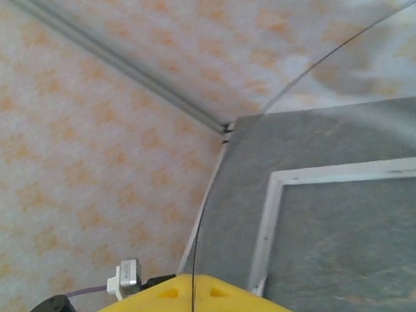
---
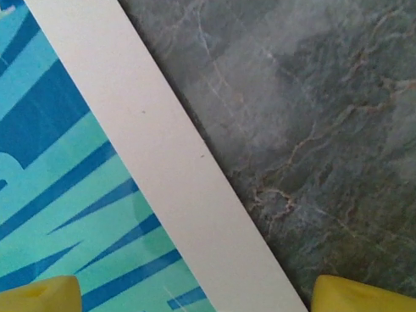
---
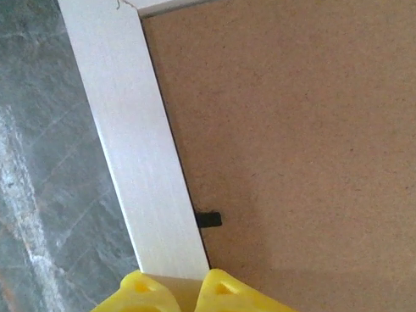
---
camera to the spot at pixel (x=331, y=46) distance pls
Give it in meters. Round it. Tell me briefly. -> 0.10m.
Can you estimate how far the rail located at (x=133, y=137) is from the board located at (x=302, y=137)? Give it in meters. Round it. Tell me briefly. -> Best guess: 0.05m.
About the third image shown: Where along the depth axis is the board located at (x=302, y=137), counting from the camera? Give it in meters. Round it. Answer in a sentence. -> The camera is 0.10m from the board located at (x=302, y=137).
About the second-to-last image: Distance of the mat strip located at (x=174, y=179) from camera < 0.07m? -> no
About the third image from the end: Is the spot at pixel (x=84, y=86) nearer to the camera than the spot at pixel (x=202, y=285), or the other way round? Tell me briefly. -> Looks like the spot at pixel (x=202, y=285).
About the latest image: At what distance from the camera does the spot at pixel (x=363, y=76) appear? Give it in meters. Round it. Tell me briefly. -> 0.10m, roughly.
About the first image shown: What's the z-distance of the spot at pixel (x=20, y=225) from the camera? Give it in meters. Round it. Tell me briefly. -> Roughly 0.61m.
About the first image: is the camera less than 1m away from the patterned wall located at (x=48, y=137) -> yes
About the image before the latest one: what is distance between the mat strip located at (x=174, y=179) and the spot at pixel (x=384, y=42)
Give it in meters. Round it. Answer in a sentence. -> My estimate is 0.06m.
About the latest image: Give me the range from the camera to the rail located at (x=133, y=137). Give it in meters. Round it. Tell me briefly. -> Maybe 0.09m.
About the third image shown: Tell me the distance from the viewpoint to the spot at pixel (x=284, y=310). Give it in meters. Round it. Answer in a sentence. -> It's about 0.07m away.
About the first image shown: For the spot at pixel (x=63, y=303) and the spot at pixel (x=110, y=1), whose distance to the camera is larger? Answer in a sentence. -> The spot at pixel (x=110, y=1), it's more distant.
